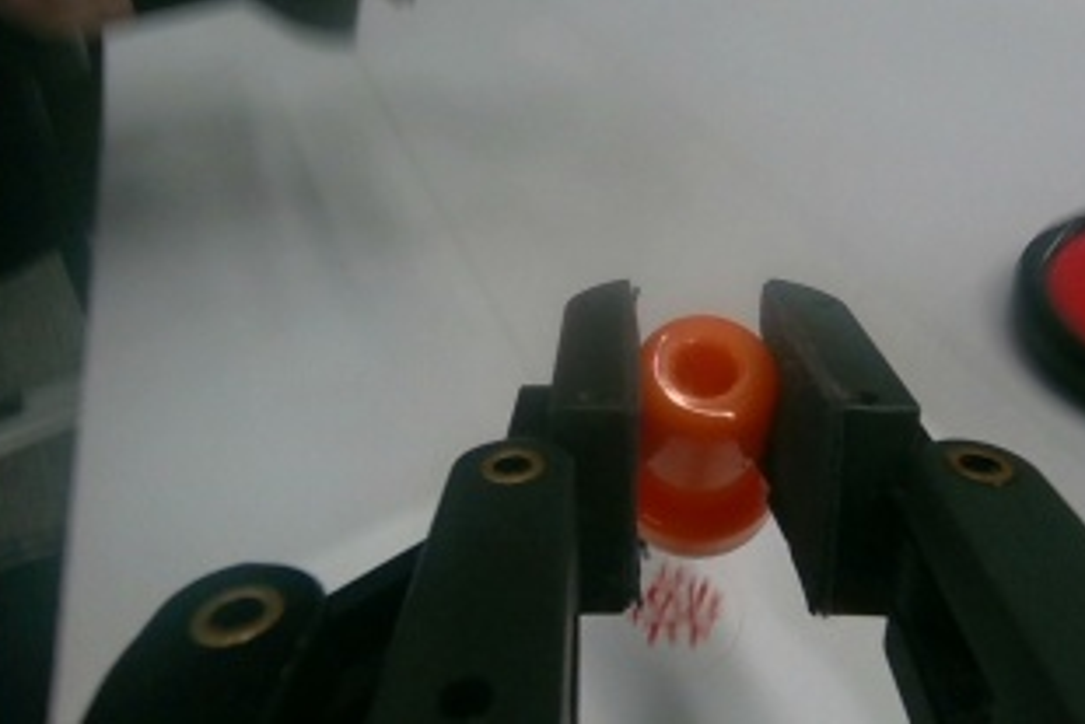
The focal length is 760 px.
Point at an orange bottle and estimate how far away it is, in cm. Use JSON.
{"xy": [708, 379], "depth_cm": 9.4}
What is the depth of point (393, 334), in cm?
20.5
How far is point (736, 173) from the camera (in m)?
0.243
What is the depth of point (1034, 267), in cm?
17.8
